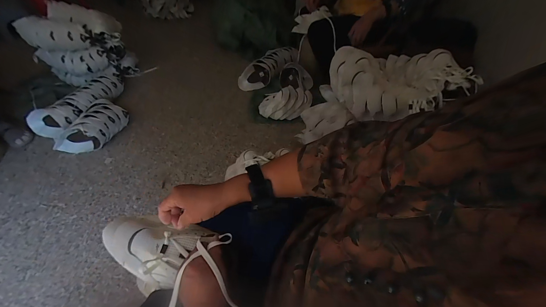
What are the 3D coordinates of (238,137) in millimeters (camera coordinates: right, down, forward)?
(-181, -88, 1237)

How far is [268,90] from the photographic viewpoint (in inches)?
59.50

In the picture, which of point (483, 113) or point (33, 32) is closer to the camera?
point (483, 113)

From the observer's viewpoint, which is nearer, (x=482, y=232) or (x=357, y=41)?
(x=482, y=232)

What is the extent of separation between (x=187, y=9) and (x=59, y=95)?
146.3 cm

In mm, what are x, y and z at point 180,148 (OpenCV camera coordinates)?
(-463, -25, 1162)

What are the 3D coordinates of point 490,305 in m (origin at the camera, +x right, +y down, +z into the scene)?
(0.125, 0.088, 0.134)

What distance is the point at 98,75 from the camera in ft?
4.601

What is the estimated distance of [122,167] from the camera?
108.0 cm

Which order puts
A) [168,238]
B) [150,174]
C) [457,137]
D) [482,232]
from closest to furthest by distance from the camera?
[482,232], [457,137], [168,238], [150,174]

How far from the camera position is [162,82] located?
1543 millimetres

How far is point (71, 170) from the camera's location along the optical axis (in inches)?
41.39

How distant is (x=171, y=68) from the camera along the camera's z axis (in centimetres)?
165.2

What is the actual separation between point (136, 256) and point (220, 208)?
0.184m

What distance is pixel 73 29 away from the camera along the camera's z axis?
1228mm

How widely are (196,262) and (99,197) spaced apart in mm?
875

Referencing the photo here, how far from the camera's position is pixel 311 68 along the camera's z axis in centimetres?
159.0

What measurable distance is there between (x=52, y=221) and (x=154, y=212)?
0.379 meters

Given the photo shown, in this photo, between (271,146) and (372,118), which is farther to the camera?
(271,146)

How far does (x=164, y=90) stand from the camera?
145.0 centimetres

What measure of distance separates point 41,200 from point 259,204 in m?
1.088

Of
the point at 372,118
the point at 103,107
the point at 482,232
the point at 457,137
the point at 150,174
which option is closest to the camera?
the point at 482,232

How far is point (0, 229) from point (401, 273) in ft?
4.406
